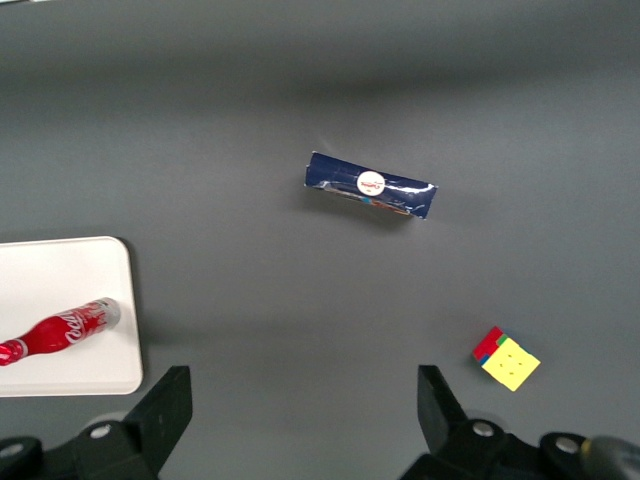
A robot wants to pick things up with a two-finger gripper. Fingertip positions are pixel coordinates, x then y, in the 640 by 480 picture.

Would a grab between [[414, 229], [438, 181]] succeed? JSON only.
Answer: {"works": false, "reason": "off_balance"}

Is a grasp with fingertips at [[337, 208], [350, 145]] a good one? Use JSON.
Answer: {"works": true}

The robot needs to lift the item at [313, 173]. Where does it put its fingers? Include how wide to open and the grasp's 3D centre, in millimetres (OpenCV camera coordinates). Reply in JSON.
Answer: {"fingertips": [[363, 206], [375, 163]], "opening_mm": 55, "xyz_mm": [56, -70, 488]}

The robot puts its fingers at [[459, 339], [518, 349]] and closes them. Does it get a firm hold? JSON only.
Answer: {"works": false, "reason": "finger_hits_object"}

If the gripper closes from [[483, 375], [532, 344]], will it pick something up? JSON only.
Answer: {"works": true}

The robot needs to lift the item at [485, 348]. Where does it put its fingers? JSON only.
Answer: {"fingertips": [[473, 360], [533, 352]]}

